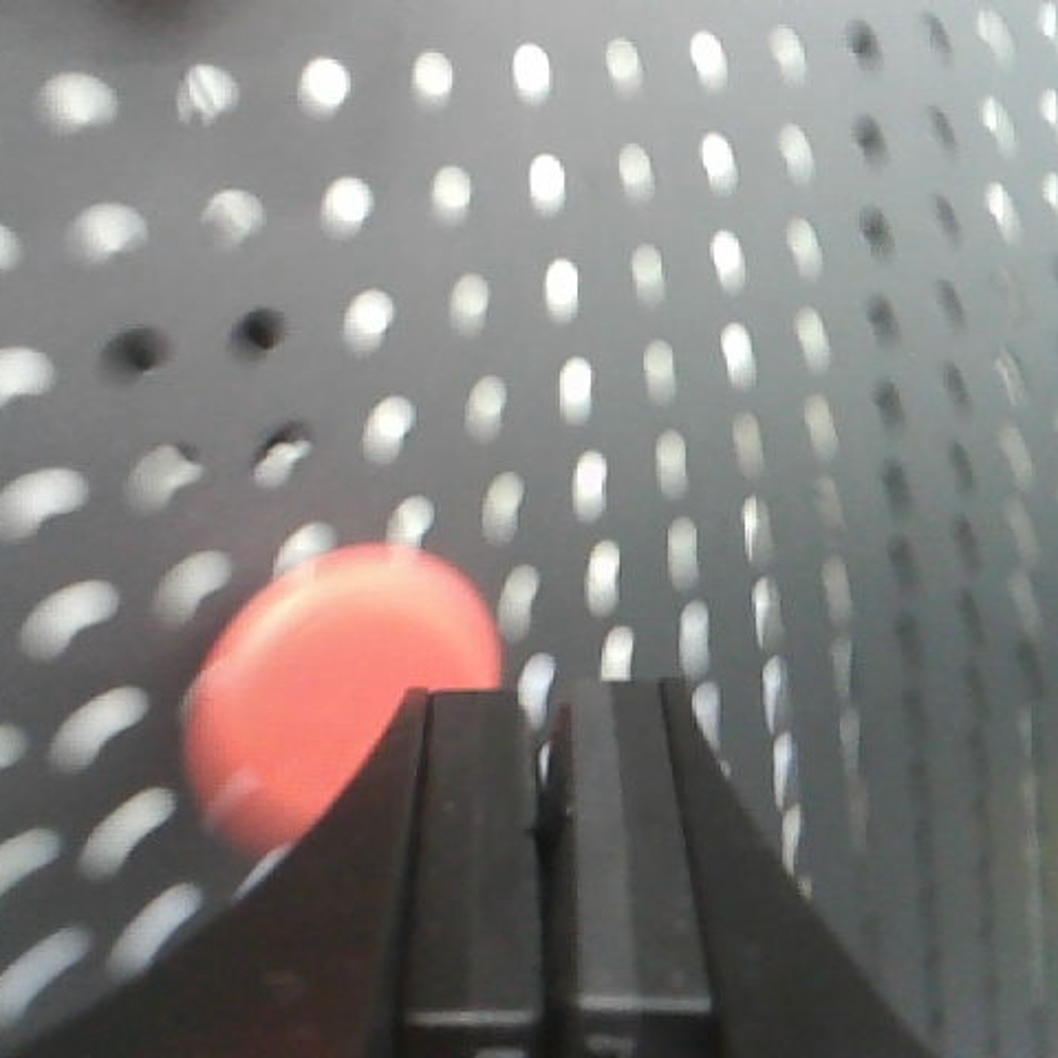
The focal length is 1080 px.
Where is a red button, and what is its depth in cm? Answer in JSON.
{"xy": [305, 682], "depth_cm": 15.0}
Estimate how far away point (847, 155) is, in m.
0.206
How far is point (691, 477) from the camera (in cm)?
20.1
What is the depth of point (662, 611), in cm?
20.4
